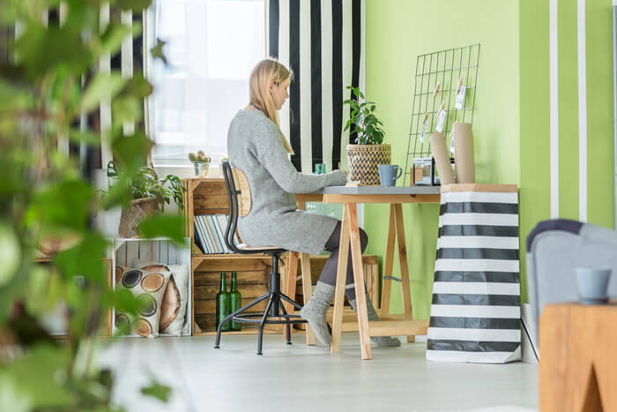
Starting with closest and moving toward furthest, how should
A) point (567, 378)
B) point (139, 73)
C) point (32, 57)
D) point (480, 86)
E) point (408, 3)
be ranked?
point (32, 57) → point (139, 73) → point (567, 378) → point (480, 86) → point (408, 3)

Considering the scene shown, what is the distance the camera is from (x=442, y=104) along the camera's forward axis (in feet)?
34.5

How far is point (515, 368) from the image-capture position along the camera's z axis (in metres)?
8.49

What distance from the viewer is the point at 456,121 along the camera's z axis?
10328 millimetres

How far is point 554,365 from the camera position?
3872mm

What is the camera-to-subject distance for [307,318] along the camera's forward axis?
971 centimetres

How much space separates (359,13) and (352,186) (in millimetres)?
4079

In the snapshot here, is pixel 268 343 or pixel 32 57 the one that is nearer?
pixel 32 57

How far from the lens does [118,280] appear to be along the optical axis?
11.2 meters

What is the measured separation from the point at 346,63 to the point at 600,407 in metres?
9.19

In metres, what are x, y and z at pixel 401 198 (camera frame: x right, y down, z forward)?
(0.44, -0.04, 9.57)

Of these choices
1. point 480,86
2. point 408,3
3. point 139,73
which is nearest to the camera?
point 139,73

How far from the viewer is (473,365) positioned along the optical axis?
869 centimetres

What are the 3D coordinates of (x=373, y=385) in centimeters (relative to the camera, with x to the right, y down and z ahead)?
(24, 67, 755)

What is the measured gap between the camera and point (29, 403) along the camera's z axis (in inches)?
33.4

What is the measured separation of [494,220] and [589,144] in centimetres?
68

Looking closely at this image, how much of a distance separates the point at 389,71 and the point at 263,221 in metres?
2.64

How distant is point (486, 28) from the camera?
979 cm

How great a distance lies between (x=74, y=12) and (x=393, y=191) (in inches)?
324

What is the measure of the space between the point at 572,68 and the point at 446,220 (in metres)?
0.92

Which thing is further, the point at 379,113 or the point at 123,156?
the point at 379,113

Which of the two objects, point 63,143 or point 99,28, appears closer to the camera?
point 99,28

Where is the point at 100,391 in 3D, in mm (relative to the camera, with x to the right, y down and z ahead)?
(-111, 99, 1077)
